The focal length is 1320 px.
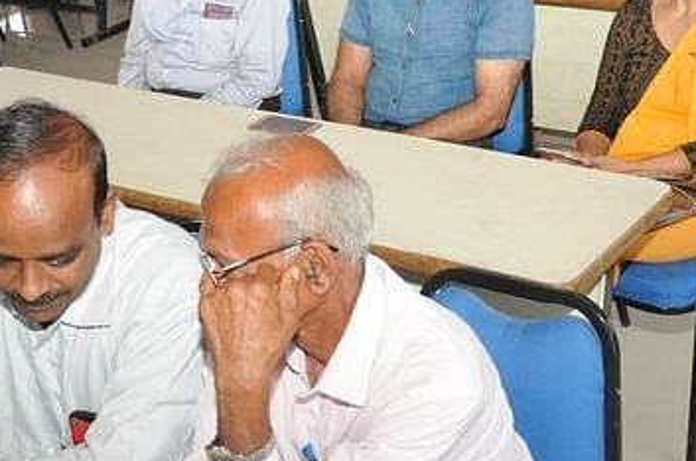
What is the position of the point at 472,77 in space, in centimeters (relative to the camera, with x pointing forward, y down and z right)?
(343, -40, 32)

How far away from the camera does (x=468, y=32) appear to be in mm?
3376

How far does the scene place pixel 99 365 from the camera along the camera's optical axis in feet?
6.32

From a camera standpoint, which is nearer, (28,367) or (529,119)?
(28,367)

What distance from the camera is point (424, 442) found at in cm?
158

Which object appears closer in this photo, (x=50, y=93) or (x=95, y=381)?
(x=95, y=381)

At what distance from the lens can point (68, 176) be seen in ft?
5.67

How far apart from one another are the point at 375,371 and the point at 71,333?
0.52m

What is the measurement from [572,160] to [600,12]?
1.14 meters

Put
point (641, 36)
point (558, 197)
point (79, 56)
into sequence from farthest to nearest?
point (79, 56) > point (641, 36) > point (558, 197)

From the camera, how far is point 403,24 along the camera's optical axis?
344cm

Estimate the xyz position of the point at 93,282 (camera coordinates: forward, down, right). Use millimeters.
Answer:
(1863, 74, -360)

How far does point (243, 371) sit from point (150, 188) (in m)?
1.30

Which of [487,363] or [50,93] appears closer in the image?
[487,363]

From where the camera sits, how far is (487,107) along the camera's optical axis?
3.31 meters

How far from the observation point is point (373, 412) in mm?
1623

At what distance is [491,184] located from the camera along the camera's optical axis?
268cm

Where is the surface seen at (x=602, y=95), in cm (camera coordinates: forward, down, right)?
(326, -33, 62)

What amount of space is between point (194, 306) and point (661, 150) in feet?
5.24

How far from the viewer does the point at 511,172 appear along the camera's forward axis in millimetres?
2734

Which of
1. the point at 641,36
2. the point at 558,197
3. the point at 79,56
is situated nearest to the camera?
the point at 558,197

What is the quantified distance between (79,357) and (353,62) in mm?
1815

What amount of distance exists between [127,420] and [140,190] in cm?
104
